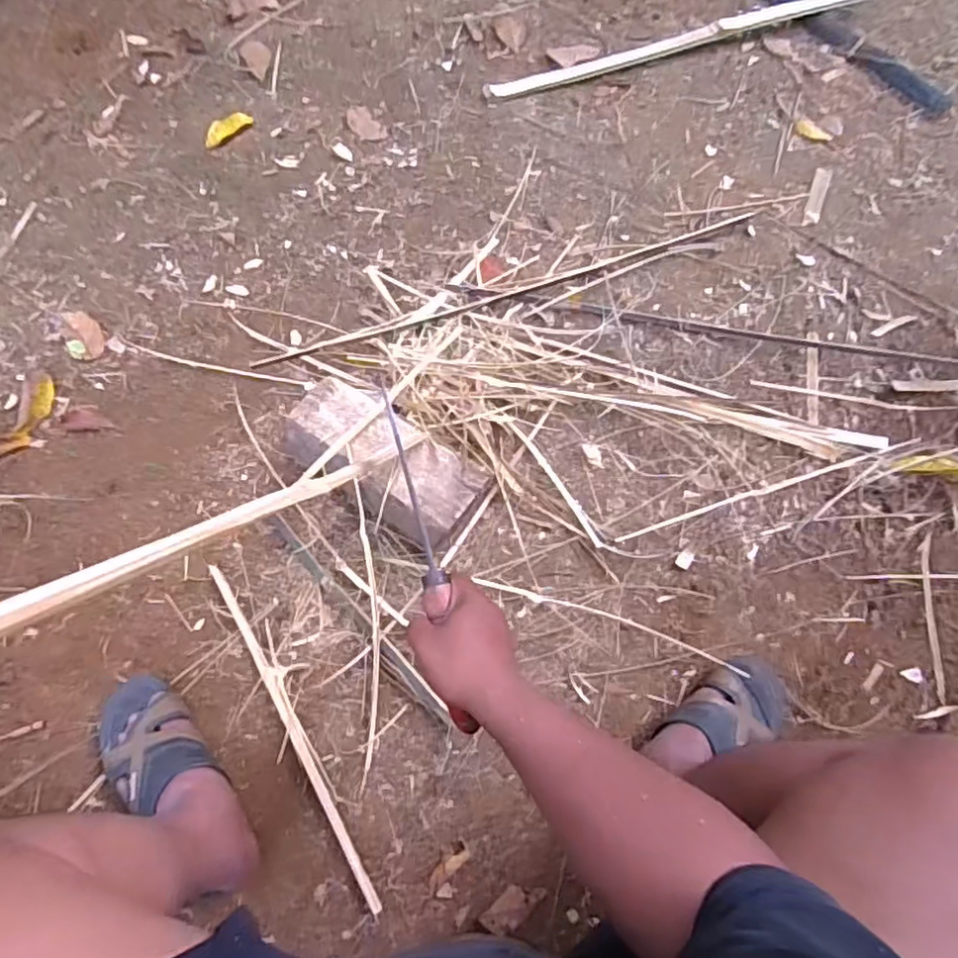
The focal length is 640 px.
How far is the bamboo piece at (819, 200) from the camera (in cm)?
119.2
